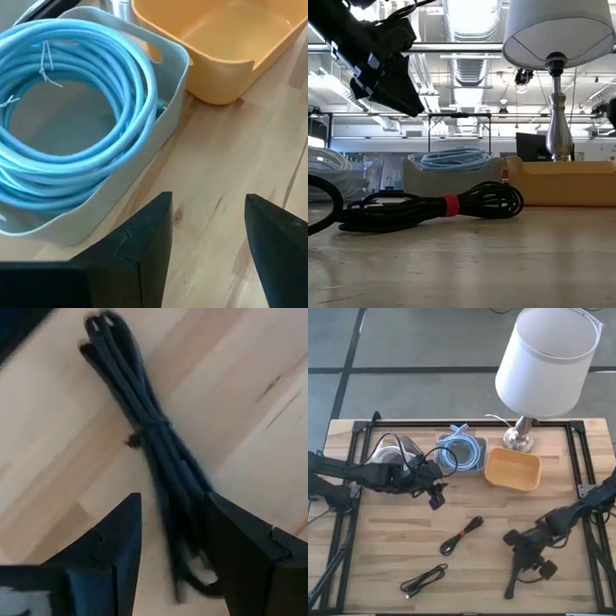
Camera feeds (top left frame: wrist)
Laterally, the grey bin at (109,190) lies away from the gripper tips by 7 cm to the left.
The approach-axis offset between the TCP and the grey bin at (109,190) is 10 cm.
